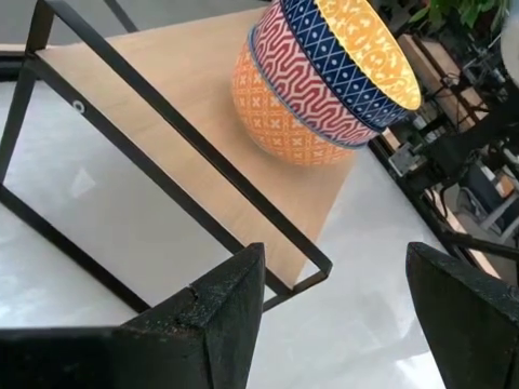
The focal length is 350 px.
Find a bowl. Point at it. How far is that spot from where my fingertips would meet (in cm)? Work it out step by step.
Where the fingertips would meet: at (337, 259), depth ≈ 11.0 cm
Bowl: at (300, 86), depth ≈ 20.9 cm
Ahead = object depth - fingertip depth = 20.9 - 11.0 = 9.9 cm
Right of the fingertips ≈ -1.3 cm
Down from the fingertips ≈ -8.6 cm
Total distance = √(ahead² + right² + down²) = √(9.9² + (-1.3)² + (-8.6)²) = 13.2 cm
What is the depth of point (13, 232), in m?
0.257
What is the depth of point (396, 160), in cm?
83.1
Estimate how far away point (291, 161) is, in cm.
25.6
